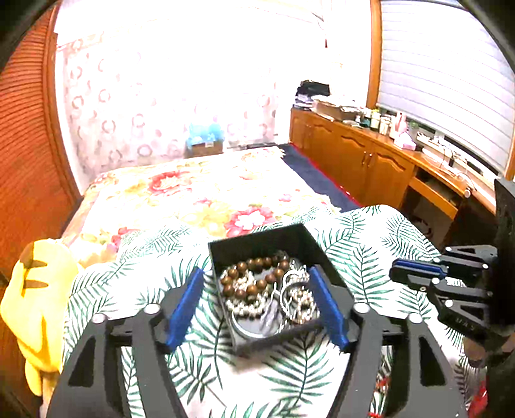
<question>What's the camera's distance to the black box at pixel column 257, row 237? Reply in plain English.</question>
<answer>The depth is 249 mm.</answer>
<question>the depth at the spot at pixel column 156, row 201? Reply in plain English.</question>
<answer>Its depth is about 874 mm.</answer>
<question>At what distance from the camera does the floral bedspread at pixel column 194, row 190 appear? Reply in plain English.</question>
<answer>963 mm.</answer>
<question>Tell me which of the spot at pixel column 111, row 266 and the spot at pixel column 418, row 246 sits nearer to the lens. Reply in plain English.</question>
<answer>The spot at pixel column 111, row 266 is closer to the camera.</answer>
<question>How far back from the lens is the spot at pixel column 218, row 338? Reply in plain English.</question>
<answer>Estimated at 192 mm.</answer>
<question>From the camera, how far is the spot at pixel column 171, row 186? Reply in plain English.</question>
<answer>996 mm from the camera.</answer>
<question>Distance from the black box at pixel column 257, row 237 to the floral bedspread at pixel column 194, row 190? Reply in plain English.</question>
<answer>About 801 mm, straight-line.</answer>
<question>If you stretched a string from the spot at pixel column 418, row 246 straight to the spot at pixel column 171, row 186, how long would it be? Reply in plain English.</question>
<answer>roughly 1082 mm</answer>
